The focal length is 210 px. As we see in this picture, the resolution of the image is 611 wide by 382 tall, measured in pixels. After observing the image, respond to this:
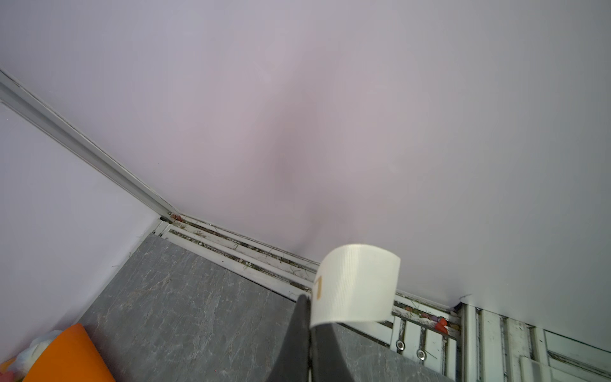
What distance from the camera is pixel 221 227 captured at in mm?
547

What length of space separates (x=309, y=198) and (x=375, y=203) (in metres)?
0.081

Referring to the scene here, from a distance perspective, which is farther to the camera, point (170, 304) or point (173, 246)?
point (173, 246)

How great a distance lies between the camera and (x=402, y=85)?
0.133 m

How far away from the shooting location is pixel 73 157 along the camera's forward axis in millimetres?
440

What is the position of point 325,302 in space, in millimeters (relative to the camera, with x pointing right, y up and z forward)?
(6, -40, 77)

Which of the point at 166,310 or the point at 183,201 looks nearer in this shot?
the point at 166,310

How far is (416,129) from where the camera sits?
151 mm

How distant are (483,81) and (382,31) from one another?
0.061 m

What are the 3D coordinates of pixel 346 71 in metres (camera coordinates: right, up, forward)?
(0.024, 0.068, 0.140)

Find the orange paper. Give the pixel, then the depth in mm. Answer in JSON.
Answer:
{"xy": [69, 357], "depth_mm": 377}

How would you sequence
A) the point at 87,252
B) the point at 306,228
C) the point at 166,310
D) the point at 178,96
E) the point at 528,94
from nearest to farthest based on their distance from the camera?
the point at 528,94
the point at 178,96
the point at 306,228
the point at 166,310
the point at 87,252

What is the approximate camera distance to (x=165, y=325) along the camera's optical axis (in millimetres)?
418

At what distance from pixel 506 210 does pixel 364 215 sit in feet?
0.413

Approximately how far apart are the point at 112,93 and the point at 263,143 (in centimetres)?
20.9

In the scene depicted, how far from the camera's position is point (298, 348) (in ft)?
0.210

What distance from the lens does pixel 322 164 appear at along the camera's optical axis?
0.703ft

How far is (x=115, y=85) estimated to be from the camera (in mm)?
248
